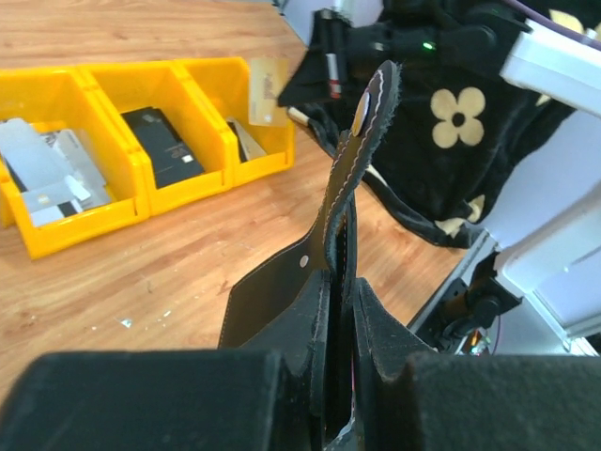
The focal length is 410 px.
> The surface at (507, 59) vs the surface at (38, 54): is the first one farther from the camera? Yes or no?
no
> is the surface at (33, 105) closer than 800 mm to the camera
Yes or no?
yes
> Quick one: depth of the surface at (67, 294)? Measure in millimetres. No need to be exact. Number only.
427
